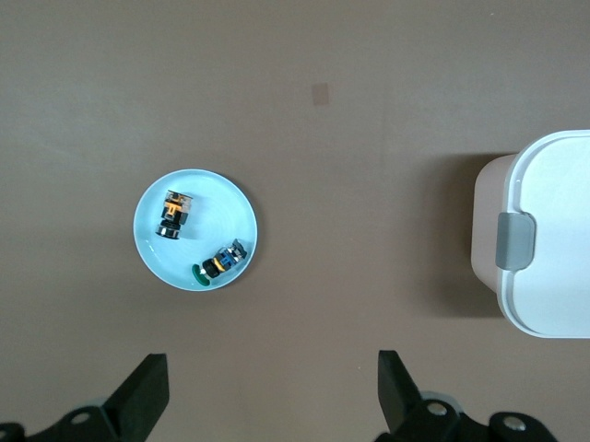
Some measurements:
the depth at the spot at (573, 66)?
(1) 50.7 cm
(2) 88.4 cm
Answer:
(1) 50.7 cm
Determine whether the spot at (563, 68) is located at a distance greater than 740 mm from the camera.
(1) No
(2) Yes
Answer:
(1) No
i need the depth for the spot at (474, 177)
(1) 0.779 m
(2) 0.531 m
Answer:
(2) 0.531 m
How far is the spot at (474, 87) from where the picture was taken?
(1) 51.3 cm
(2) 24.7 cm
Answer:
(1) 51.3 cm
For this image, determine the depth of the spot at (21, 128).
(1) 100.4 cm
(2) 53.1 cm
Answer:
(2) 53.1 cm
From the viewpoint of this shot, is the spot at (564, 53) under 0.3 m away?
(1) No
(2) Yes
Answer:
(1) No
